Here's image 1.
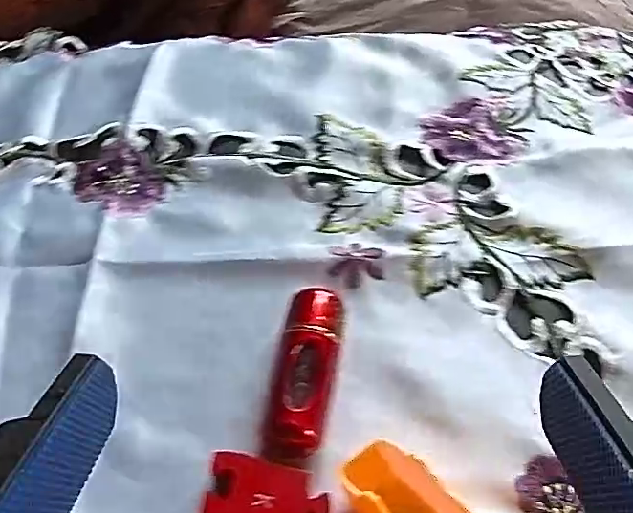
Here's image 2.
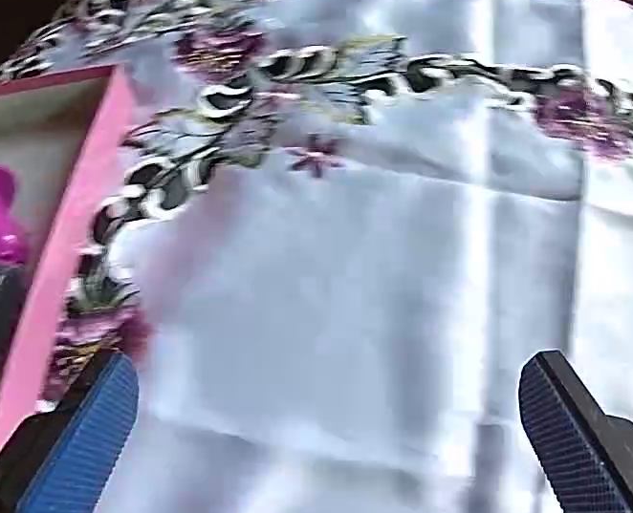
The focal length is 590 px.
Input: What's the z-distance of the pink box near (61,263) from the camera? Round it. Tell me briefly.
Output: I'd estimate 25 cm.
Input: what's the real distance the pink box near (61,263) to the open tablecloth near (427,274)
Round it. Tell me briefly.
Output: 16 cm or so.
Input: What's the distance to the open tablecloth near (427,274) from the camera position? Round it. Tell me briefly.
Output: It's about 25 cm away.
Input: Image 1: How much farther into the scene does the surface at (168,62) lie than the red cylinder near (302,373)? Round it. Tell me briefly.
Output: Roughly 16 cm.
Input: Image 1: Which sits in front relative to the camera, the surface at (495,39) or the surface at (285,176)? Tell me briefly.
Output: The closer one is the surface at (285,176).
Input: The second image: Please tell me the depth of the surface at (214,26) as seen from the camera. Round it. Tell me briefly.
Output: Roughly 38 cm from the viewpoint.
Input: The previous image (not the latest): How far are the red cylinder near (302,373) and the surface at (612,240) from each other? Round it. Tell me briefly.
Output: Close to 18 cm.
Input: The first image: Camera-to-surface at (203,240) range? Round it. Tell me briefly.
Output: Depth: 30 cm.
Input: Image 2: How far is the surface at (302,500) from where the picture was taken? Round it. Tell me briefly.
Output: Roughly 20 cm.
